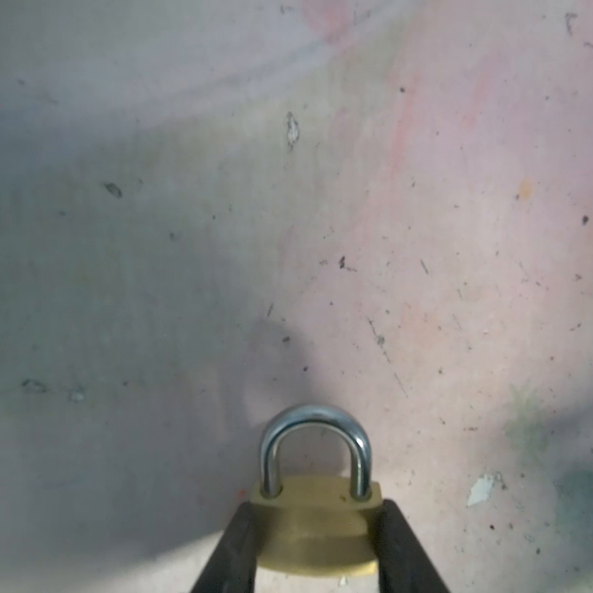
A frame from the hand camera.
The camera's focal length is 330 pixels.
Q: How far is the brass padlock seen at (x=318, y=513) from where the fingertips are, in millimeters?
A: ~11 mm
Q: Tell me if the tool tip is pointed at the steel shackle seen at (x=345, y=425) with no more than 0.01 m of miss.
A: no
